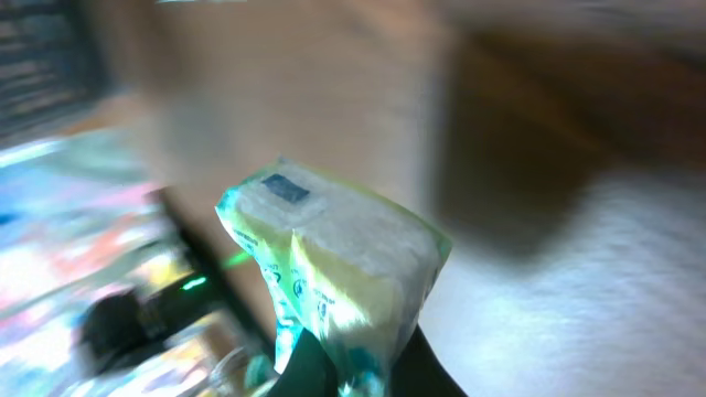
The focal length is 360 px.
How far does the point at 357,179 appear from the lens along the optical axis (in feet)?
0.507

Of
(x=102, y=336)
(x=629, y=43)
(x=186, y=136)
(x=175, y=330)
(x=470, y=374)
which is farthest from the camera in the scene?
(x=175, y=330)

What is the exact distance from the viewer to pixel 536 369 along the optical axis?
125 mm

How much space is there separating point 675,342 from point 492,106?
7.2 cm

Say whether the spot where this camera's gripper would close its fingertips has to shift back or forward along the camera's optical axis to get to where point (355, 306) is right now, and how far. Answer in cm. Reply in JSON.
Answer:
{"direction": "back", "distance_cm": 2.7}

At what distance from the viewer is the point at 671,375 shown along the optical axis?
3.54 inches

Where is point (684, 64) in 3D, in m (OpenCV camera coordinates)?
(0.060, -0.024, 0.063)

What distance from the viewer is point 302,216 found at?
84mm

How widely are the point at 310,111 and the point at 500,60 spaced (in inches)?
3.53

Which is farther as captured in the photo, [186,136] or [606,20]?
[186,136]

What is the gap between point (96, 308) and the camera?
0.445 metres

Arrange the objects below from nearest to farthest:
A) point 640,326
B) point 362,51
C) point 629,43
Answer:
point 629,43, point 640,326, point 362,51

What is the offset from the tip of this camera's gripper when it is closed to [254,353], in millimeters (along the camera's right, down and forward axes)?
(-121, 165, 359)

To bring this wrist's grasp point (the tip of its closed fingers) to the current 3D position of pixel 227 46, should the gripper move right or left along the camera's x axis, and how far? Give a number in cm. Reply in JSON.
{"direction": "left", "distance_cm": 6.5}

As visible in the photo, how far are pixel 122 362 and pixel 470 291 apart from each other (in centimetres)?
46.8

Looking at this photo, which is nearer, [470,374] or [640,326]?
[640,326]

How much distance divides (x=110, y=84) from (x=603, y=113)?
1.700ft

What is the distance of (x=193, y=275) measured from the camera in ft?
1.656

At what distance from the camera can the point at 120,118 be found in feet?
1.883

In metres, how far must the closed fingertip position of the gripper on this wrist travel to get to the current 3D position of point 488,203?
0.055

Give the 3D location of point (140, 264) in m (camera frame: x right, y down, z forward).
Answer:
(-0.641, 0.207, 1.089)

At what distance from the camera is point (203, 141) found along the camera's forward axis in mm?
295

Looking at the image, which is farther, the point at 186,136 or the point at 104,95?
the point at 104,95

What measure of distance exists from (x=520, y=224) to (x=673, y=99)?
47 mm

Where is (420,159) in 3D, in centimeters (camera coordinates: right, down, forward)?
(2.4, -1.3, 12.2)

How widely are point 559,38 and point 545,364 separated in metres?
0.103

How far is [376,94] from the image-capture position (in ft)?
0.404
